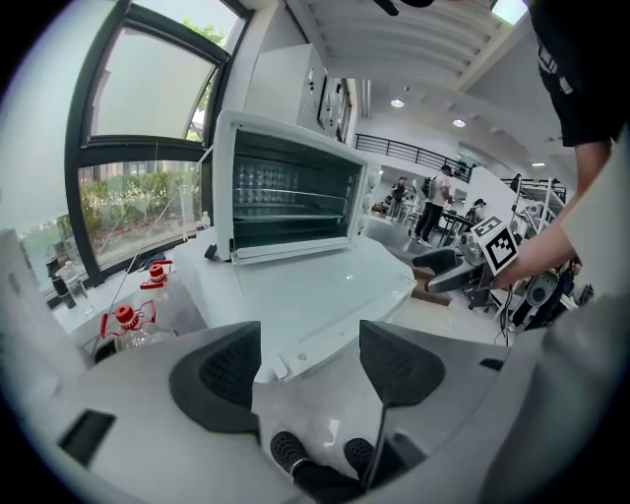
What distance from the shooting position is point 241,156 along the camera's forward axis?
223mm

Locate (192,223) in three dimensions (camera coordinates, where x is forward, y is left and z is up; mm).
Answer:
(1046, 1025, 208)

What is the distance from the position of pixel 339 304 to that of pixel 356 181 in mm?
331

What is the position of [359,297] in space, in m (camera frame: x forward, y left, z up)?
(0.253, -0.082, -0.088)

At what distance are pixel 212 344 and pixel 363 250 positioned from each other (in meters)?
0.47

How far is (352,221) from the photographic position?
42.7 cm

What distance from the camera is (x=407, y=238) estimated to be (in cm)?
269.0

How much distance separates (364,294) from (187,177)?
136.9 centimetres

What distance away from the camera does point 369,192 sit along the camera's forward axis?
0.40 m

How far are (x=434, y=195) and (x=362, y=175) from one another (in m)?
2.92

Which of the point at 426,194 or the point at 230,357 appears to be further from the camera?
the point at 426,194

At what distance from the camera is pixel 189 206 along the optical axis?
1.00 m

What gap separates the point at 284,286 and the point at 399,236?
9.989 feet

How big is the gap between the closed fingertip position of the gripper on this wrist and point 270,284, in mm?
152

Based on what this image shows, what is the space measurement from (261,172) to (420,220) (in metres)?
3.33

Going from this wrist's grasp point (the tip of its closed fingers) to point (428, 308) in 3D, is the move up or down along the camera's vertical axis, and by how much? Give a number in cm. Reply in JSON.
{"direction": "down", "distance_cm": 59.4}

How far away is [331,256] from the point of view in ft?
1.25

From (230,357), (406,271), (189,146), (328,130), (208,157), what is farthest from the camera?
(328,130)

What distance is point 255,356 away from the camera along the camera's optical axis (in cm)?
7.6

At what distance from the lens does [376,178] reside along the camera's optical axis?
14.93 inches

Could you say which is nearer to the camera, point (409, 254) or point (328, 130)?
point (328, 130)

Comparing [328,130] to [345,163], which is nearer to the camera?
[345,163]

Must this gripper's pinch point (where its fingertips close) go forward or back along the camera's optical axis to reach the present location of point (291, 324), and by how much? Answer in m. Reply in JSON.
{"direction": "forward", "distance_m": 0.067}

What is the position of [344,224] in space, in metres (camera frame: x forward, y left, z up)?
(0.439, -0.091, 0.071)

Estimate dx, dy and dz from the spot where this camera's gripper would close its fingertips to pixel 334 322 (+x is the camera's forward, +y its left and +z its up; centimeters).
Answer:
(8.2, -2.0, -4.9)

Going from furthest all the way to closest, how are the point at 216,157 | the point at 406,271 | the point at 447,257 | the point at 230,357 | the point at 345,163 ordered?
the point at 406,271, the point at 345,163, the point at 447,257, the point at 216,157, the point at 230,357

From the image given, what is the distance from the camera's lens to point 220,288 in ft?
0.70
